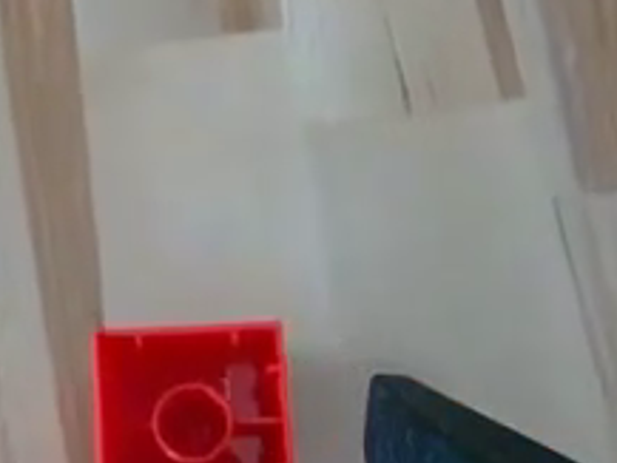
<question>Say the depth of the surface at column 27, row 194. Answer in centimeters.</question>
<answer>Close to 18.0 cm.</answer>
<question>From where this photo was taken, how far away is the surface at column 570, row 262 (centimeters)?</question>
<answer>The depth is 19.1 cm.</answer>
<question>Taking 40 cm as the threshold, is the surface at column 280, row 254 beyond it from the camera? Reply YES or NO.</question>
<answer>NO</answer>
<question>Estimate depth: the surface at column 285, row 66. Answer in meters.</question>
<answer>That's 0.196 m.</answer>
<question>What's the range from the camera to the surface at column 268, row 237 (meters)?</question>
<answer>Depth: 0.184 m.</answer>
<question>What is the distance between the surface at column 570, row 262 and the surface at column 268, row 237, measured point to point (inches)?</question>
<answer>It's about 2.3 in.</answer>
